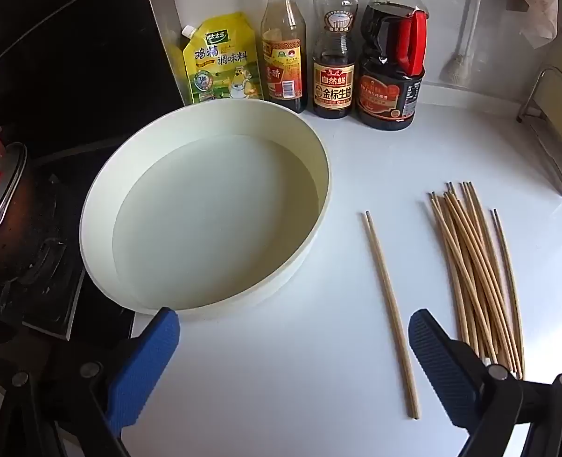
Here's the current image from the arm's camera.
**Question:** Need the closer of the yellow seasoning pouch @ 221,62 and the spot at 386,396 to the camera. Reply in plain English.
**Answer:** The closer one is the spot at 386,396.

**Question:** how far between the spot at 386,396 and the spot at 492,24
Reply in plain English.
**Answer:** The distance is about 57.9 centimeters.

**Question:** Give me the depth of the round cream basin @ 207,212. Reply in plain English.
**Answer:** That's 33.0 centimeters.

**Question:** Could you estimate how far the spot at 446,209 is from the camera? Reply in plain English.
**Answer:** Depth: 32.4 centimeters.

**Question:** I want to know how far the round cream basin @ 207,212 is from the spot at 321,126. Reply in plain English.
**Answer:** approx 22.9 centimeters

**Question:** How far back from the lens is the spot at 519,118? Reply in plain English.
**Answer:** That's 42.1 centimeters.

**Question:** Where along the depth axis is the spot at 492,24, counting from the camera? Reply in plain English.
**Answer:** 29.3 centimeters.

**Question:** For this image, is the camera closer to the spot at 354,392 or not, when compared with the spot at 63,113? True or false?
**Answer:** true

